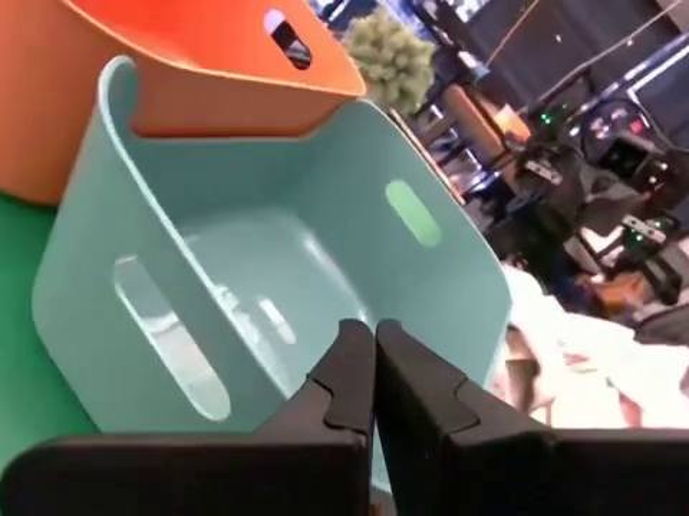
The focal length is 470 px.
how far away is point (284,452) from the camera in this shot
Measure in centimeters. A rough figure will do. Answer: 3 cm
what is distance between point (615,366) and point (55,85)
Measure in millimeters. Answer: 510 mm
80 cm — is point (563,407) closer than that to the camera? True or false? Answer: true
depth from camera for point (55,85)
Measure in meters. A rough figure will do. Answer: 0.18 m
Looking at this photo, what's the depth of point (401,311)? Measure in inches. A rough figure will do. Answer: 15 in
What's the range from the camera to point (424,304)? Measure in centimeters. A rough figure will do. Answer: 37 cm
